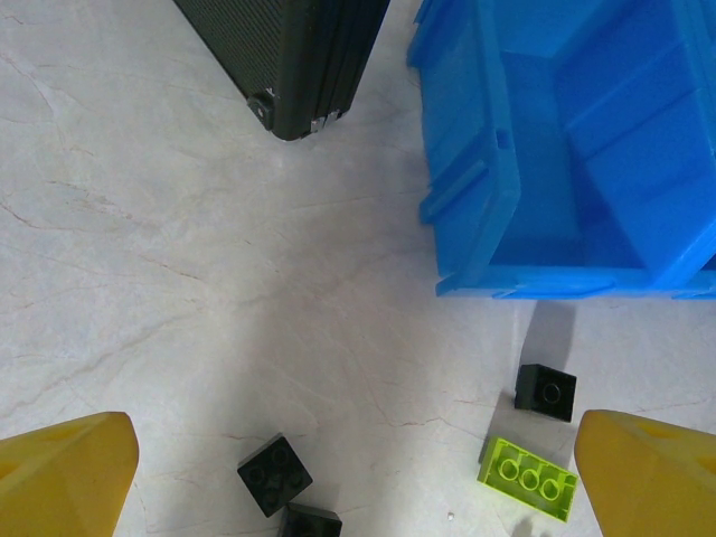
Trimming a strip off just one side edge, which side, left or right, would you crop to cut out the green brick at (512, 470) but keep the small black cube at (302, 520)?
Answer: right
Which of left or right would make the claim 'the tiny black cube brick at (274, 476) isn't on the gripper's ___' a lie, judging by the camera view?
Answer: left
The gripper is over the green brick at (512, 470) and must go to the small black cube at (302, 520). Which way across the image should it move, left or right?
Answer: left
